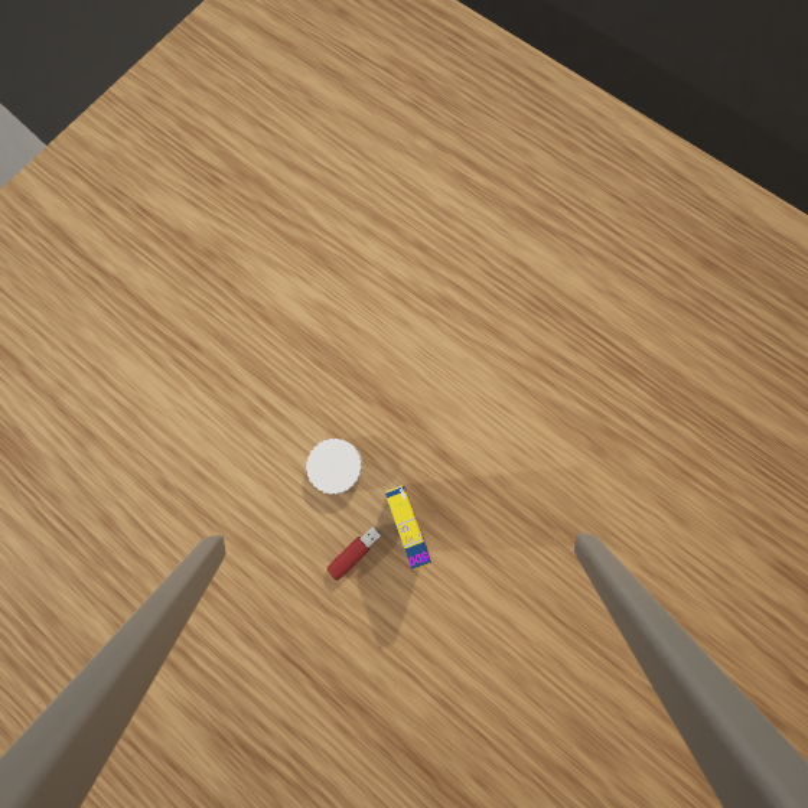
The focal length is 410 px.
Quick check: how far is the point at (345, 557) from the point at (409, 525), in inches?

3

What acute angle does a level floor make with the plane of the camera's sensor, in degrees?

11

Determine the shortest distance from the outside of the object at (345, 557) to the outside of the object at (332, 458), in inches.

1

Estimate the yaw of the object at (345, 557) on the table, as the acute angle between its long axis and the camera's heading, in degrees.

50

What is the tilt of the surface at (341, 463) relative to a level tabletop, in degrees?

0

